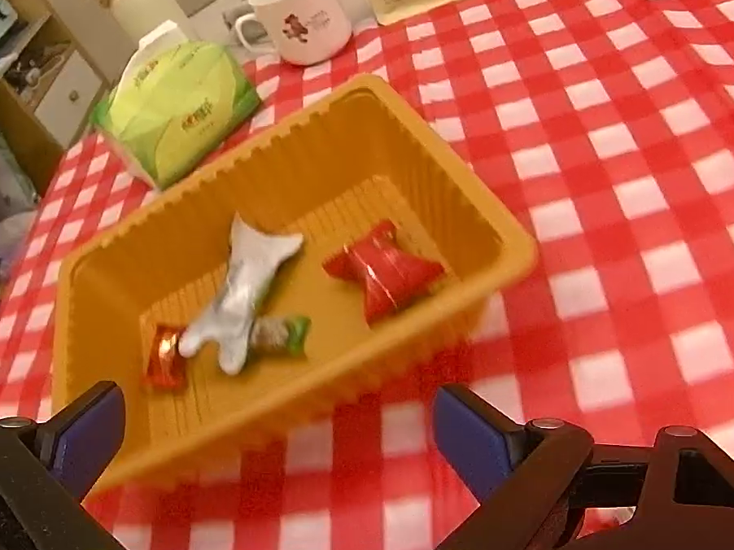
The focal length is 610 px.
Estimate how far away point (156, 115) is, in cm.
53.2
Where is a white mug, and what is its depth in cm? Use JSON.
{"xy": [296, 4], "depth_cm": 54.5}
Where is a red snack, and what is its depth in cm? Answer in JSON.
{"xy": [165, 372], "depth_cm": 39.4}
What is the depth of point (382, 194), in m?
0.421
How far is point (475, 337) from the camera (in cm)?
31.5
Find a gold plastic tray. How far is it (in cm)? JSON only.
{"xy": [351, 163], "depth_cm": 43.2}
